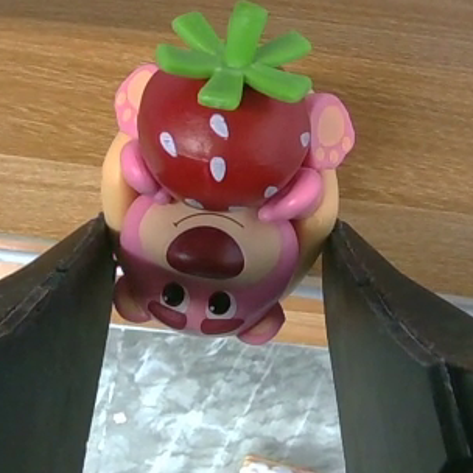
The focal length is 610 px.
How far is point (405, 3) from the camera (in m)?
0.18
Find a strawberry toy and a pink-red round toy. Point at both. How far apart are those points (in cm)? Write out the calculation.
Strawberry toy: pixel (221, 114), depth ≈ 11.0 cm
Pink-red round toy: pixel (224, 154), depth ≈ 11.1 cm
Gap across the image ≈ 0.7 cm
Depth gap = 11.1 - 11.0 = 0.1 cm
Straight-line distance = √(gap across the image² + depth gap²) = √(0.7² + 0.1²) = 0.7 cm
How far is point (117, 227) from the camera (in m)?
0.13
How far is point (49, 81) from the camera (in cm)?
17.7
